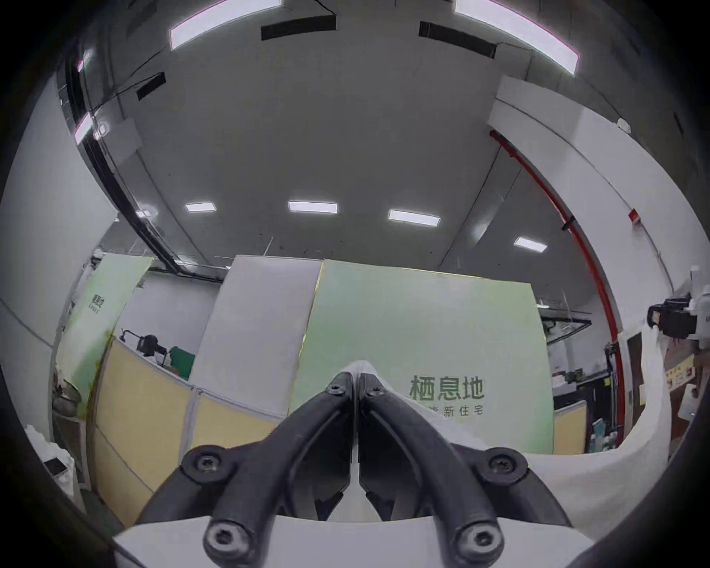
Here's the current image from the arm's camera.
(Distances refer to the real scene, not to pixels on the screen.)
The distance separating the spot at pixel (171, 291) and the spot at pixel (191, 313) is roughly 4ft.
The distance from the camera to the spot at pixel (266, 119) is 8ft.
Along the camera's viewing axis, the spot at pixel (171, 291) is 15ft out.
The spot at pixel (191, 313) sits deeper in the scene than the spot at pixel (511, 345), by 12ft.
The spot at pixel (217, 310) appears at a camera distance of 3ft.
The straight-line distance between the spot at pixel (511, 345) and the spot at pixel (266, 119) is 13ft.
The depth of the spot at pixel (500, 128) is 7ft.
